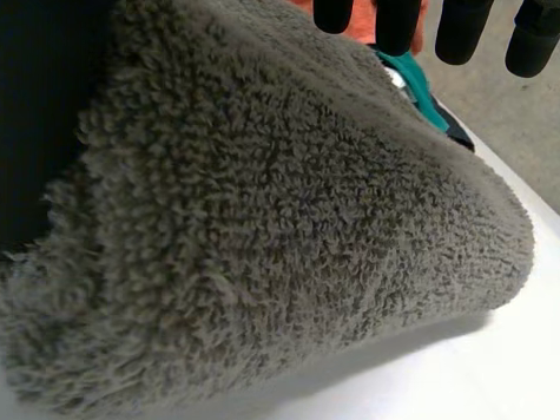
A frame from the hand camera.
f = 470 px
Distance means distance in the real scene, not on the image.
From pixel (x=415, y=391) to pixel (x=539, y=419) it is 7.0 centimeters.
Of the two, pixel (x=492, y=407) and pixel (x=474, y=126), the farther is pixel (x=474, y=126).
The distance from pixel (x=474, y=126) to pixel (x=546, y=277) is 46.7 centimeters.
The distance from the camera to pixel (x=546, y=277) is 33.8 centimeters.
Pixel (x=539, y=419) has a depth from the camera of 18.3 centimeters.
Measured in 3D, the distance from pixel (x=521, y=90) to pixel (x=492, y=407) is 65.6 centimeters.
